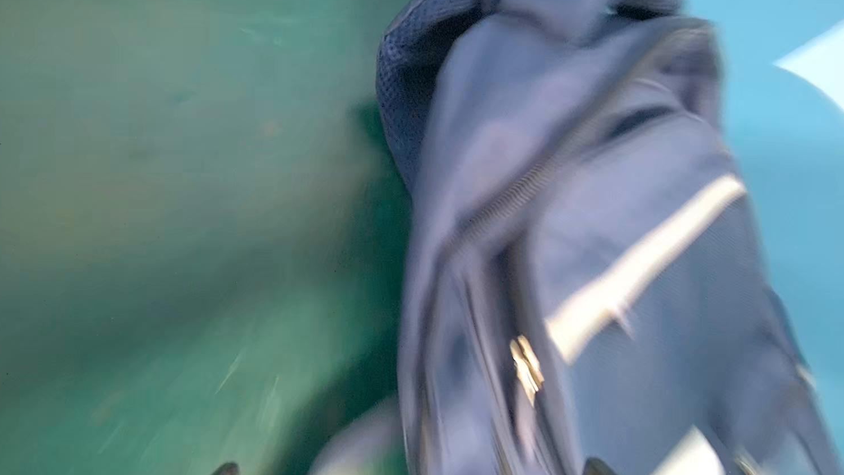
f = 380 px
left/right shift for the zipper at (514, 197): 4 centimeters to the right
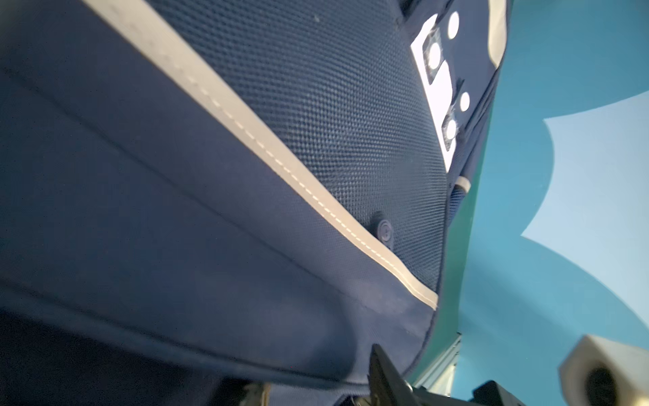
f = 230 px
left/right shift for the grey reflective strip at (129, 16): 4 centimeters to the left
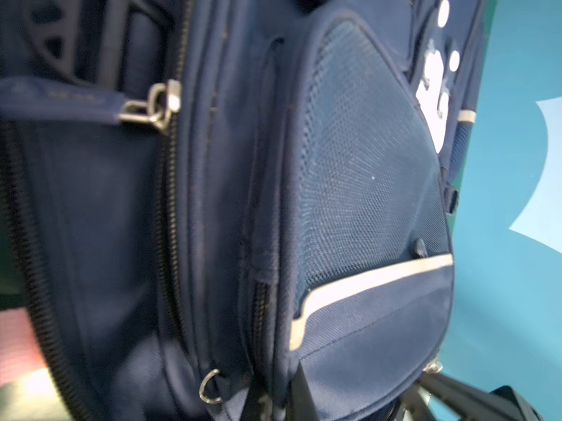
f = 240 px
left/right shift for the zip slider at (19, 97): 6 centimeters to the left
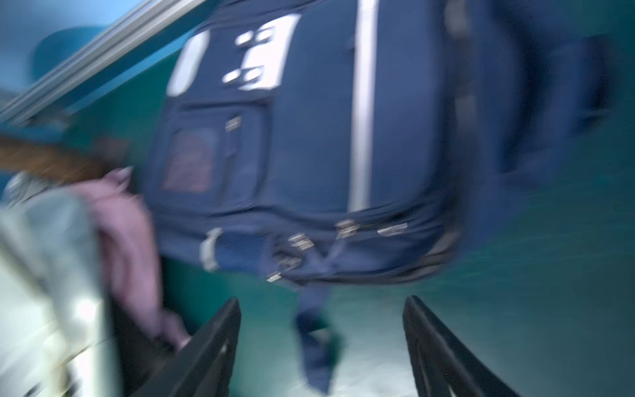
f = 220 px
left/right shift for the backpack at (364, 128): 4 centimeters to the right
